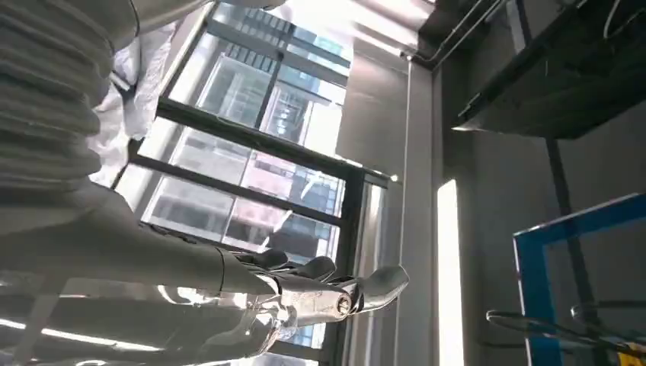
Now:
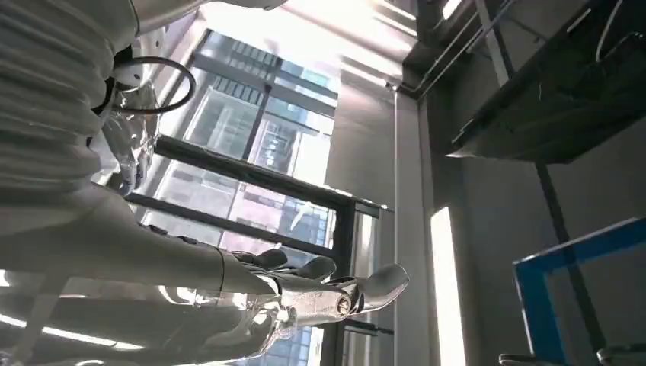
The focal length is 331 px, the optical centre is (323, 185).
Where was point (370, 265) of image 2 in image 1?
[377, 236]
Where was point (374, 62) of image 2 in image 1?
[389, 29]
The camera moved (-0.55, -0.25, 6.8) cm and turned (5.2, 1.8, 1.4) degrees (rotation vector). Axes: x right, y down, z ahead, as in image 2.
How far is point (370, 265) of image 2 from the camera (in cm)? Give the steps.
Same point in image 1: (377, 236)
Lens distortion: small
Corrected for the turn = (377, 236) rotated by (-5.2, -1.8, -1.4) degrees = (369, 266)
Shift in x = 369 - 370 = -1 px, too small to triangulate
Estimated depth ≈ 330.1 cm
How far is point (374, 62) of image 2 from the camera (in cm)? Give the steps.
Same point in image 1: (389, 29)
Lens distortion: small
Corrected for the turn = (389, 29) rotated by (-5.2, -1.8, -1.4) degrees = (373, 64)
Shift in y = 64 - 62 = 2 px, too small to triangulate
Estimated depth ≈ 442.6 cm
